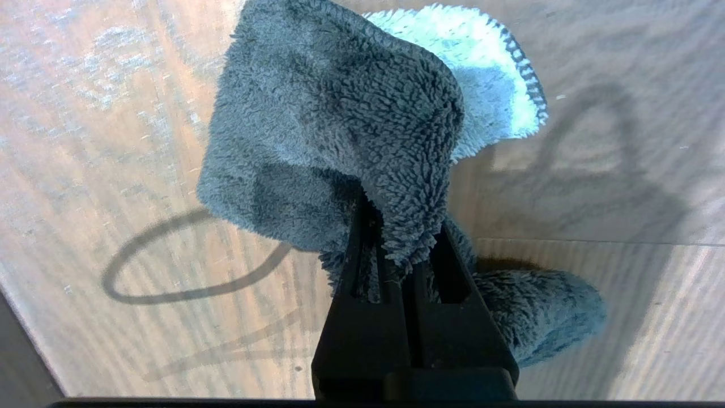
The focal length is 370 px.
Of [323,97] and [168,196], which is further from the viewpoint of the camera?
[168,196]

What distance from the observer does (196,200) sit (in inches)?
6.33

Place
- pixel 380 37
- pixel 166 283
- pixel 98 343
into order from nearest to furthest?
1. pixel 380 37
2. pixel 166 283
3. pixel 98 343

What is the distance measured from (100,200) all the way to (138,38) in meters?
0.08

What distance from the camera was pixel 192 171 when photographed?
15.4 centimetres

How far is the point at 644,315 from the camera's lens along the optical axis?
6.63 inches

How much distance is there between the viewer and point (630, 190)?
14.0 centimetres

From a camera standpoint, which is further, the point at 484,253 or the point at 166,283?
the point at 166,283

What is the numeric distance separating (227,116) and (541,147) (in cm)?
11.7

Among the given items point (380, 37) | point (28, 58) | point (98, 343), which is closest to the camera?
point (380, 37)

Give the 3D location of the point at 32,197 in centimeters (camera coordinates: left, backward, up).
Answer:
(14.9, -16.7, 0.6)

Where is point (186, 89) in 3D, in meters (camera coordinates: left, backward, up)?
(0.066, -0.138, 0.045)

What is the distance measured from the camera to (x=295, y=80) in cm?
12.4

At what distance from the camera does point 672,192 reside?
13.9cm

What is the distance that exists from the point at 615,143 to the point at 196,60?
0.15 m

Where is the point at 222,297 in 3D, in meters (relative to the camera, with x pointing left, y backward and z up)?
(0.071, -0.187, -0.044)

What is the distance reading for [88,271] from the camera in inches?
7.34

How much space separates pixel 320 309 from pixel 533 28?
0.487 ft

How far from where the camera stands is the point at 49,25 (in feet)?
0.43

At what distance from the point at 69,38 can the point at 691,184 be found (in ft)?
0.77

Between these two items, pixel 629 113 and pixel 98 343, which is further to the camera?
pixel 98 343

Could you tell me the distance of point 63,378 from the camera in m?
0.23

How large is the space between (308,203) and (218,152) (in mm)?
40
